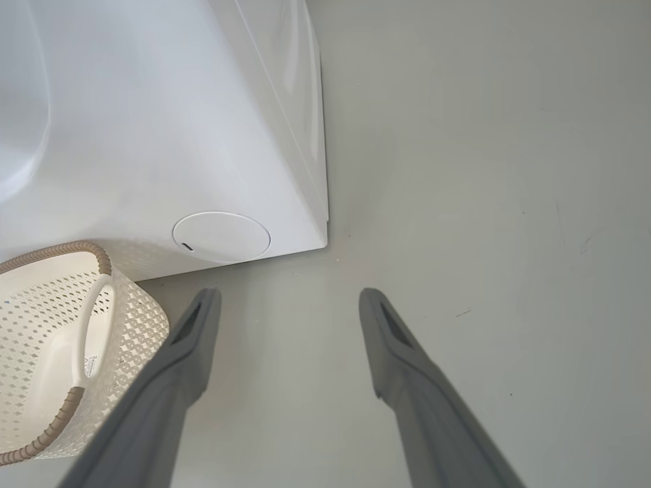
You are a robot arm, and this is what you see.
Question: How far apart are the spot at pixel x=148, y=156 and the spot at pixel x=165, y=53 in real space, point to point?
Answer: 9.4cm.

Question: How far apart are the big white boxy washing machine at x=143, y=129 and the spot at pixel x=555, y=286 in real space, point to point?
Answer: 38.1cm.

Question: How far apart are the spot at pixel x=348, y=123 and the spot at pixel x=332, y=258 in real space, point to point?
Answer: 21.5cm.

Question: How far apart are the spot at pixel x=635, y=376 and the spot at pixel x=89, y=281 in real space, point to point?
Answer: 57.0cm.

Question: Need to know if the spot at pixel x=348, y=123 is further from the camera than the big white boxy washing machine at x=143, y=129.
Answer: Yep.

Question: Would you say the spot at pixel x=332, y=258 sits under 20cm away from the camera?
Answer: Nope.

